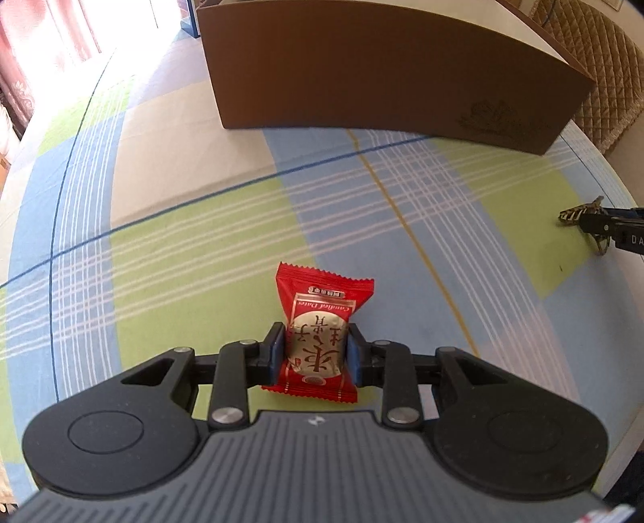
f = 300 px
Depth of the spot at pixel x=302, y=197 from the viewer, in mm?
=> It's 218 millimetres away.
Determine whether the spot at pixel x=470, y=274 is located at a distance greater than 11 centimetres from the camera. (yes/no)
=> Yes
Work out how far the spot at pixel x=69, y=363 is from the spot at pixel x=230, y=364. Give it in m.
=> About 0.178 metres, straight-line.
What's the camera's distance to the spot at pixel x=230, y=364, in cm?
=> About 8.5 centimetres.
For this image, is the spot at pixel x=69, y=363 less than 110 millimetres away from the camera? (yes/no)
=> No
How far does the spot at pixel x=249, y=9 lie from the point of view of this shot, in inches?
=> 5.6 inches.
